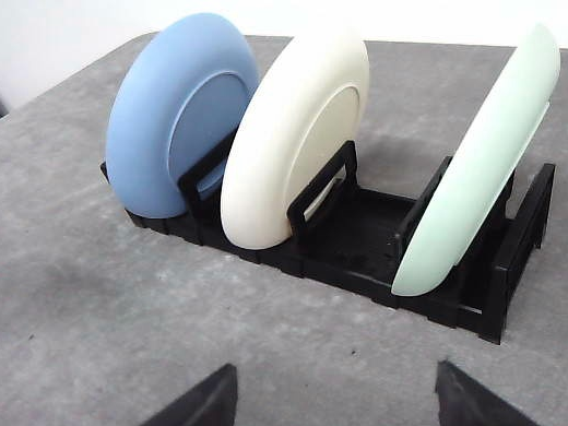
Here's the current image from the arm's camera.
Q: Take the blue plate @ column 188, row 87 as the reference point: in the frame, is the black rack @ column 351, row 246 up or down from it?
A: down
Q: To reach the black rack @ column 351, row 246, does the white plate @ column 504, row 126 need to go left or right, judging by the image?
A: left
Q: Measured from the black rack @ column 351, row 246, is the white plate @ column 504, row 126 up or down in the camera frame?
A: up
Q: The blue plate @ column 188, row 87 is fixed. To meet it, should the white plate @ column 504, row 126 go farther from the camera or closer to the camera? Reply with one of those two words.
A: farther
